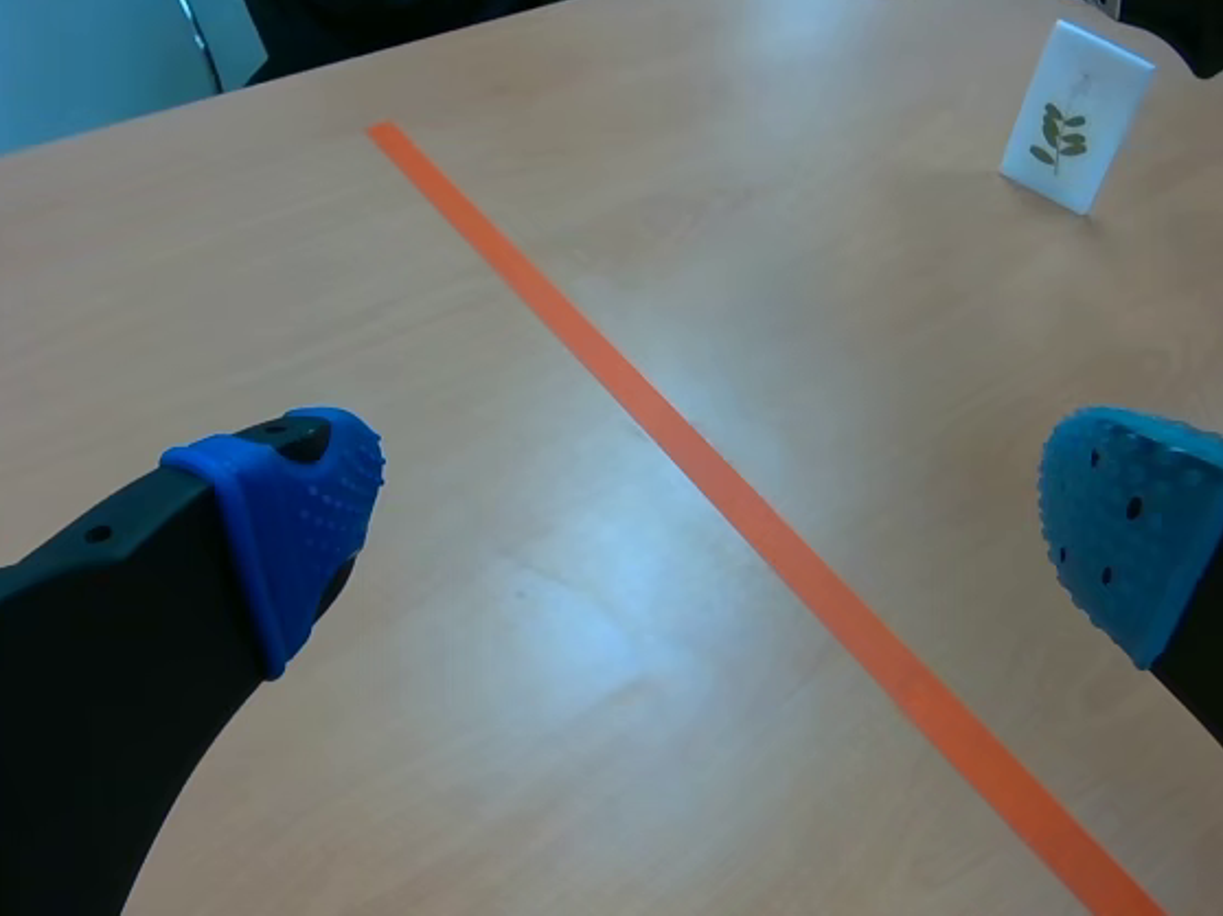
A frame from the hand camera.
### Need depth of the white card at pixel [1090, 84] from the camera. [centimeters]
about 47.2 centimeters

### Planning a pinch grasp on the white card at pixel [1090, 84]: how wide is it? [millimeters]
about 58 millimeters

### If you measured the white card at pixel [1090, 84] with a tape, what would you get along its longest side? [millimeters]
about 89 millimeters

